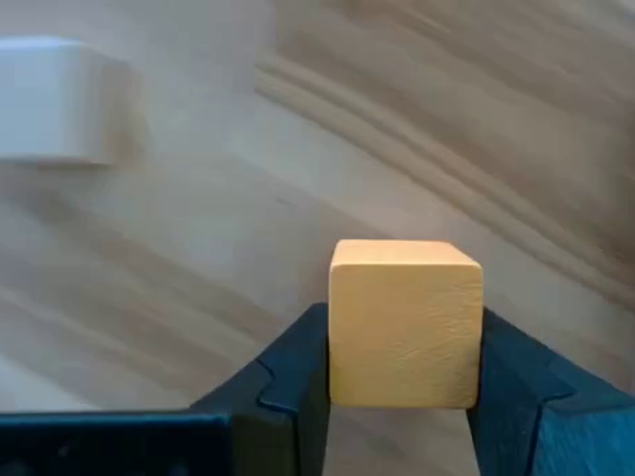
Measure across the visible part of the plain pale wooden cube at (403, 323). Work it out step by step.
Actual size ≈ 2.8 cm
Edge pixels: (329, 323), (480, 323)
Apparent size = 480 − 329 = 151 px
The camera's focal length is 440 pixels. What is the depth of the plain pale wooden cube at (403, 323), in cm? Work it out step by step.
Distance = focal length × actual size ÷ apparent size = 440 × 2.8 ÷ 151 = 8.2 cm
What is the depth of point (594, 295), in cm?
11.7
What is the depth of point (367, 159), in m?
0.119
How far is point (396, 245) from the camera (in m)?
0.109
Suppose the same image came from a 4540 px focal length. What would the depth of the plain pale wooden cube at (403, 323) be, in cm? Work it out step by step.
Distance = focal length × actual size ÷ apparent size = 4540 × 2.8 ÷ 151 = 84.2 cm
